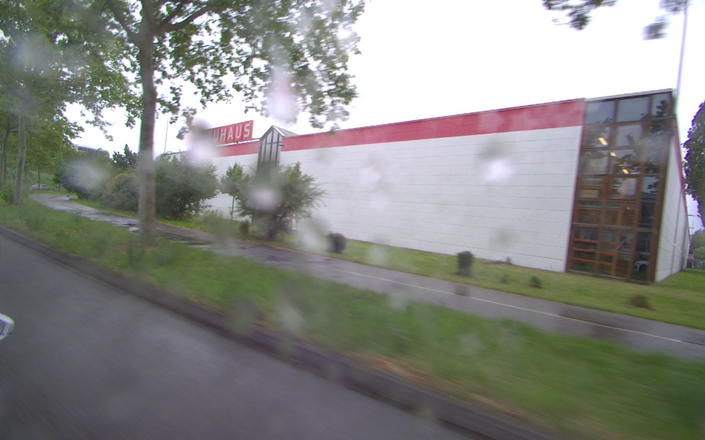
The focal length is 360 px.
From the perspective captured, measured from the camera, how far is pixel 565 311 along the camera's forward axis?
879cm

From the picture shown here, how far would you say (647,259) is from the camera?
16746 millimetres

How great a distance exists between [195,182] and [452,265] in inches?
624

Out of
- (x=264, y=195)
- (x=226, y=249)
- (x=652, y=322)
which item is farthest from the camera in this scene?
(x=264, y=195)

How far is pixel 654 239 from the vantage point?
16.7 meters

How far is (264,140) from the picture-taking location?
40.3m

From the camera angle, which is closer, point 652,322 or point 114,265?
point 114,265

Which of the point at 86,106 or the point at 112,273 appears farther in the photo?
the point at 86,106

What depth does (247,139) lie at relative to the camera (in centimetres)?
4209

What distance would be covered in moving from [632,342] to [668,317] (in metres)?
4.01

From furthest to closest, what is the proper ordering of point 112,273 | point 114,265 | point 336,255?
point 336,255 → point 114,265 → point 112,273

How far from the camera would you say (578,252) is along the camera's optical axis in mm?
19790

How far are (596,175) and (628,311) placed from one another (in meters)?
11.6

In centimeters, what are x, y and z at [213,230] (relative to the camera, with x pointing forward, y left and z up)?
(1983, 769, -2)

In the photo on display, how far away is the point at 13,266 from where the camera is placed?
23.2 ft

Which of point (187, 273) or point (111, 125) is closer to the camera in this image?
point (187, 273)

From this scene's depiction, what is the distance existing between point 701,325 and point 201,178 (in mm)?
23314

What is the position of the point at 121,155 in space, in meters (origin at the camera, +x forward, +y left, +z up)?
(64.13, 41.12, 12.65)

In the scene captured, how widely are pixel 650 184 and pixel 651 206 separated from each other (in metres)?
1.00

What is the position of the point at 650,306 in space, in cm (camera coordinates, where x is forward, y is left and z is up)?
(1022, -836, -209)

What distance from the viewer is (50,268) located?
7324 millimetres

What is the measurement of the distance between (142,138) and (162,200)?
16.0 m

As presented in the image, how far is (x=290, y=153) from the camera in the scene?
36034 mm
